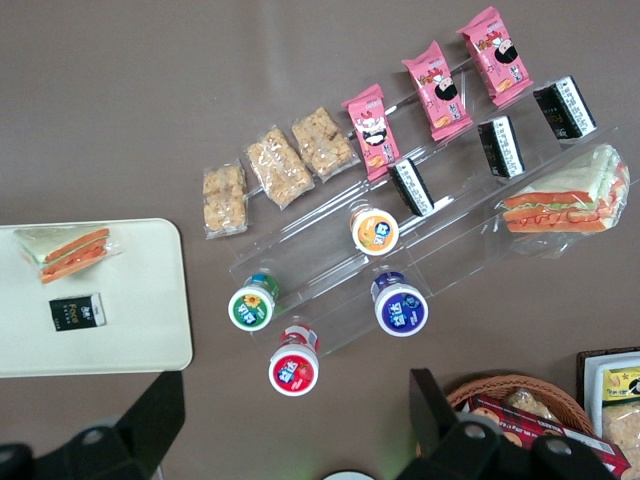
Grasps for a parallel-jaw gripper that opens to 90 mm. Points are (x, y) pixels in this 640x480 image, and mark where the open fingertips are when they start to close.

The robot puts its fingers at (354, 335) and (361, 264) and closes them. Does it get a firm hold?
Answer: No

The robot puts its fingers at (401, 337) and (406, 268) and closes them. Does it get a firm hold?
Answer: Yes

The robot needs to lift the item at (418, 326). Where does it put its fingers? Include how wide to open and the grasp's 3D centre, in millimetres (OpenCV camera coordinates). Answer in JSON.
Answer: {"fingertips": [[368, 318], [427, 288]], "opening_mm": 75, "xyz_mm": [83, 71, 437]}

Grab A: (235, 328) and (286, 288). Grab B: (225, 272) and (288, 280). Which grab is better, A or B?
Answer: A

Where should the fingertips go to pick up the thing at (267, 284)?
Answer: [[230, 287], [280, 317]]

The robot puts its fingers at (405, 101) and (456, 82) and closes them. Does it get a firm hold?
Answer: Yes

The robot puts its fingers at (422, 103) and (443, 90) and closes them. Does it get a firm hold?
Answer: No

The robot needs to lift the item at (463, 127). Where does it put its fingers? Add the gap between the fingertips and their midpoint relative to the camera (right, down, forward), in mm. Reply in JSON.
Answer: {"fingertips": [[409, 111], [456, 82]], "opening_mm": 79, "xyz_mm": [158, -209, 559]}

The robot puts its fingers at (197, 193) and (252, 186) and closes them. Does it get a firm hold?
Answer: Yes

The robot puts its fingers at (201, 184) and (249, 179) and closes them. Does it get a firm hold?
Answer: Yes

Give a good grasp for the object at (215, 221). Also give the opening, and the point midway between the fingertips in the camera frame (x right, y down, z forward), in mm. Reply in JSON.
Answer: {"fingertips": [[200, 210], [254, 198]], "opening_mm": 87, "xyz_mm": [-151, -57, 598]}

